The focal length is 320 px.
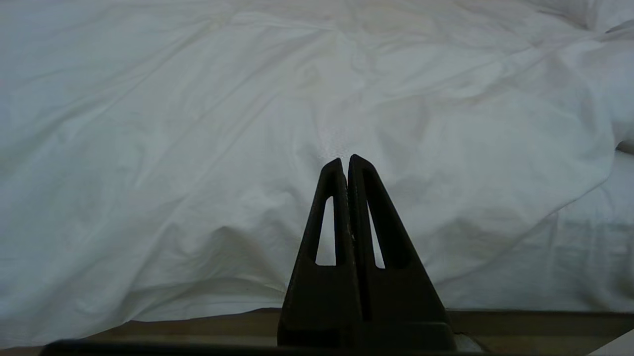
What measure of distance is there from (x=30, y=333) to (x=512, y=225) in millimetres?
560

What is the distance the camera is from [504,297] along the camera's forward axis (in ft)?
1.838

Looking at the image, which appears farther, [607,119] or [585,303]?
[585,303]

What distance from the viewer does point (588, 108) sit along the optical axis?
44.3 cm

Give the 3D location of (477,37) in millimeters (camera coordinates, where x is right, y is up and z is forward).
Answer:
(506, 449, 1001)

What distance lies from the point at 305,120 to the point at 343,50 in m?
0.233

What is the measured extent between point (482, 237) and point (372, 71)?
308mm

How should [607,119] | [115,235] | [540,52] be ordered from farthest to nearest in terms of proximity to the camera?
[540,52] → [607,119] → [115,235]

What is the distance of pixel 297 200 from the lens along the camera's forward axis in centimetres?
34.4

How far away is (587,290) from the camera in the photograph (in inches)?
22.26

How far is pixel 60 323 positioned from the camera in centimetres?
34.6

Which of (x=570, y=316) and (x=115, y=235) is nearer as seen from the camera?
(x=115, y=235)

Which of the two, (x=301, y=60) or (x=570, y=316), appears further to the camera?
(x=570, y=316)

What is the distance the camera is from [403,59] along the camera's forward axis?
556 mm

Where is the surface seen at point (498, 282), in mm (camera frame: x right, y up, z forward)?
(307, -173, 538)

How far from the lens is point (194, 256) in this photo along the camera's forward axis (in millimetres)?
333

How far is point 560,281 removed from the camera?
0.548 meters

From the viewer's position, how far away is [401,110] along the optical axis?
1.456 ft

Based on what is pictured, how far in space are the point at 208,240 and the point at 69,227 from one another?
14.6 centimetres

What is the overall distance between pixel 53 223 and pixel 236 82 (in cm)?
24.9

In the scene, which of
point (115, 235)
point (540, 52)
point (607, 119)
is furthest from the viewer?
point (540, 52)

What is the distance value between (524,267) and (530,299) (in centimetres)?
9.1

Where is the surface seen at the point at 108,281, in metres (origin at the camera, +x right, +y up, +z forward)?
(-0.216, -0.105, 0.329)
